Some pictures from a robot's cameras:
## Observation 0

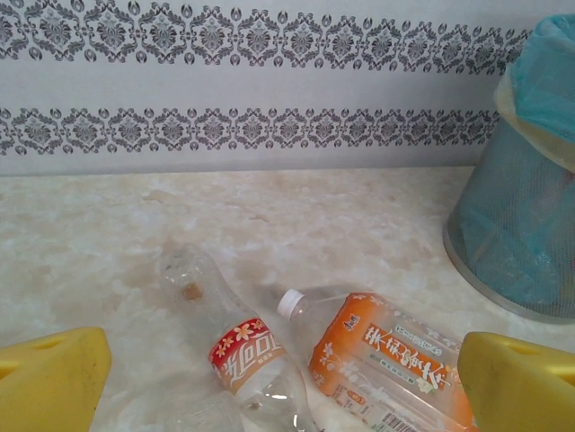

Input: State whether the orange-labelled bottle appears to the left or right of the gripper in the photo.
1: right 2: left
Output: 1: right
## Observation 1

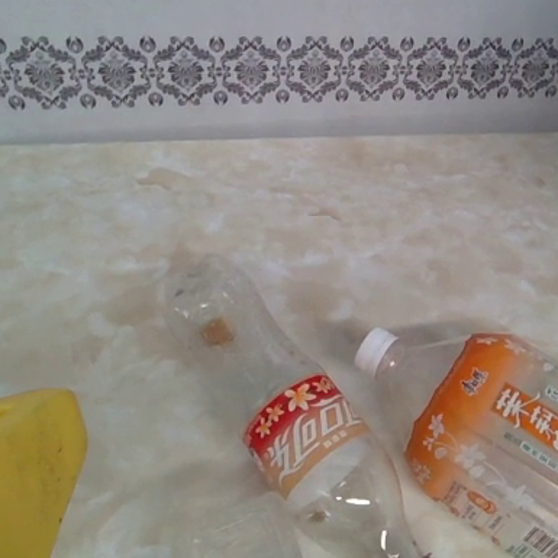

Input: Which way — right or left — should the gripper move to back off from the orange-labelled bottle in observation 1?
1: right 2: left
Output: 2: left
